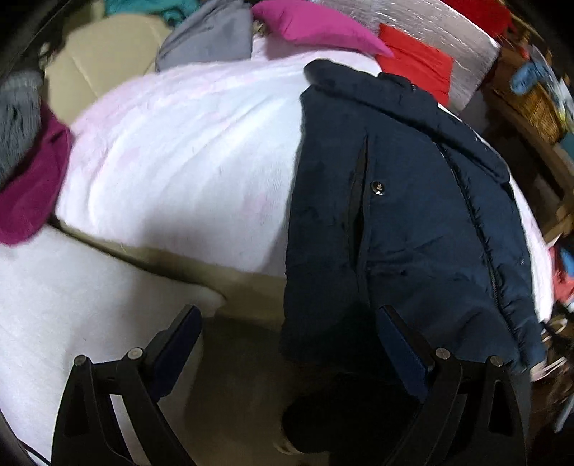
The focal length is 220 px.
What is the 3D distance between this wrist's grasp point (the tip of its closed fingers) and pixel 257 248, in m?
0.075

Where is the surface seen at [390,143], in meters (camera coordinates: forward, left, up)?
(0.229, -0.127, 0.125)

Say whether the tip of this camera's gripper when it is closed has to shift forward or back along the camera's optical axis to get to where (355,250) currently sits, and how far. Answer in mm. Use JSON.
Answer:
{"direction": "forward", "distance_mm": 24}

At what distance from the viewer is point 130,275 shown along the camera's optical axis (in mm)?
192

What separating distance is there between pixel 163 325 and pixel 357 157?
0.830ft

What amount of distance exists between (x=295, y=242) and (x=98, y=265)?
0.229 meters

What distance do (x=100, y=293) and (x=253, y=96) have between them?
326mm

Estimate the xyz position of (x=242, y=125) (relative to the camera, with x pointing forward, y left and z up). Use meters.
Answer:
(0.229, 0.052, 0.141)

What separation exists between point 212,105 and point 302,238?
238mm

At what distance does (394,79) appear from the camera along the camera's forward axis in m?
0.369

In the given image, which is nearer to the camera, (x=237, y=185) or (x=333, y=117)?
(x=237, y=185)

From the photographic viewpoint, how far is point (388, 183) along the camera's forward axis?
19.3 cm

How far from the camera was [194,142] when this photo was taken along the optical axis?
0.691 ft

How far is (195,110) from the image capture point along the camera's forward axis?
241 mm

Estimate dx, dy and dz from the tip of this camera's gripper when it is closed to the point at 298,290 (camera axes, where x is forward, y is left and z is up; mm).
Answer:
(12, -8, 5)

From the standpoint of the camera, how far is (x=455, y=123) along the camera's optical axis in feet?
1.002

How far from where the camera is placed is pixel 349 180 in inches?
7.39

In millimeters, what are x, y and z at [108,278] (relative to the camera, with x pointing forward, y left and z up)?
(181, 196, -36)

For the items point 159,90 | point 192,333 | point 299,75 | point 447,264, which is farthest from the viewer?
point 299,75

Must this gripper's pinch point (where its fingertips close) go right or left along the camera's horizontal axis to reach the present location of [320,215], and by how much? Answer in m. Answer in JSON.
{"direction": "right", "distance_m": 0.026}

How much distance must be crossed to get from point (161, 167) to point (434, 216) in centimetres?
28.2

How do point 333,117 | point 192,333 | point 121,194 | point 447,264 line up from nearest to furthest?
point 192,333 → point 447,264 → point 121,194 → point 333,117

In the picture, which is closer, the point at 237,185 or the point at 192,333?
the point at 192,333

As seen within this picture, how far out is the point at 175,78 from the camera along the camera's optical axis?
306mm

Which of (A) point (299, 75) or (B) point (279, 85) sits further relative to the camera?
(A) point (299, 75)

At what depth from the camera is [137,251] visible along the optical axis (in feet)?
0.626

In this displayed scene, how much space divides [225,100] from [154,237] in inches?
8.57
